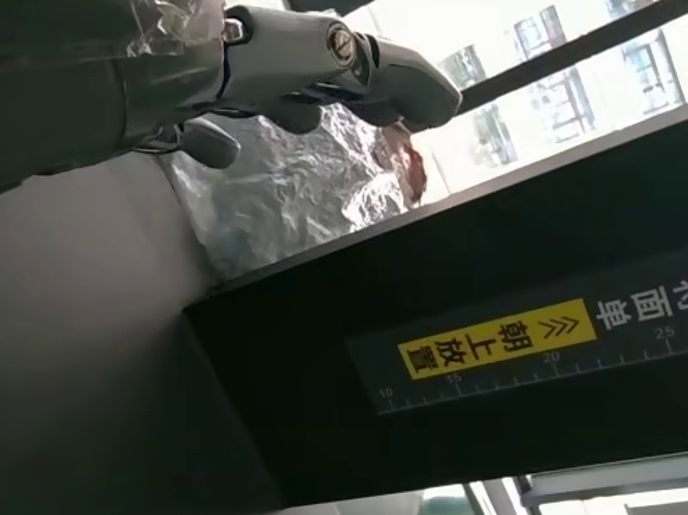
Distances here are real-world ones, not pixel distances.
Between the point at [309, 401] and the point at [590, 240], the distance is 172 millimetres.
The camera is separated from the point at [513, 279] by 277 millimetres.
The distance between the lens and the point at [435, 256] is 287 millimetres.
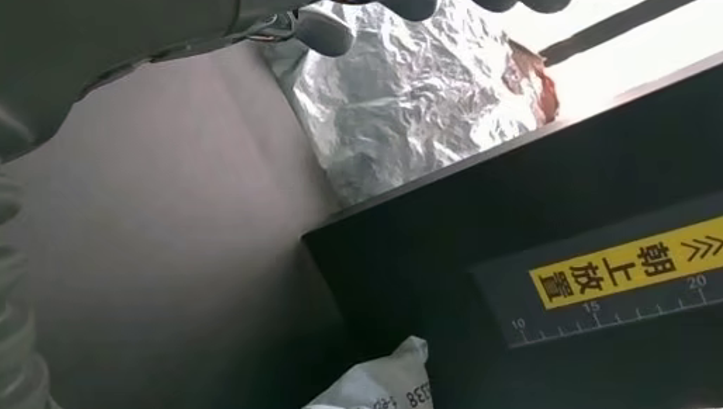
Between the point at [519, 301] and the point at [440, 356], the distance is 59 millimetres.
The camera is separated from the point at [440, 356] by 327 millimetres.
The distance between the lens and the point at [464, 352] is 318 millimetres.
